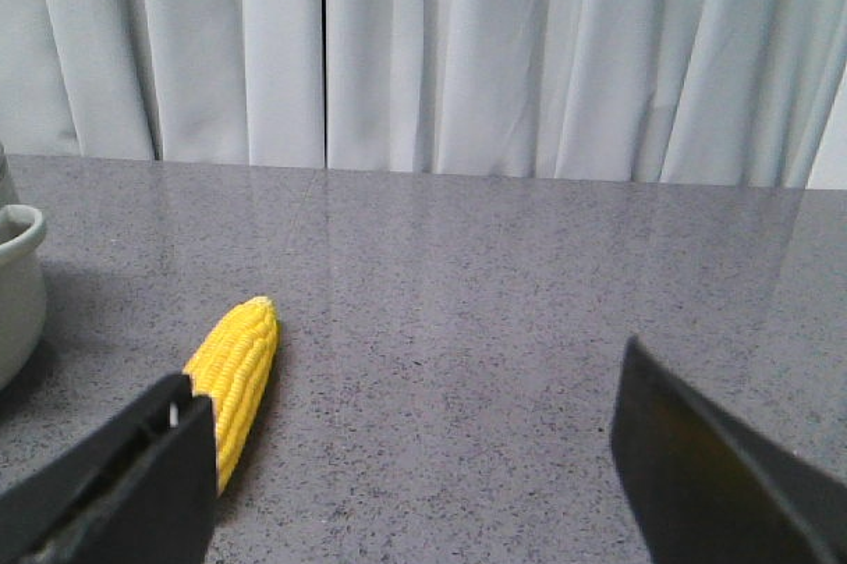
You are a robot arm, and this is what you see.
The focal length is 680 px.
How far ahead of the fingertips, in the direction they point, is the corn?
248 mm.
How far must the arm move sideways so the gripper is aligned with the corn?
Left 102 mm.
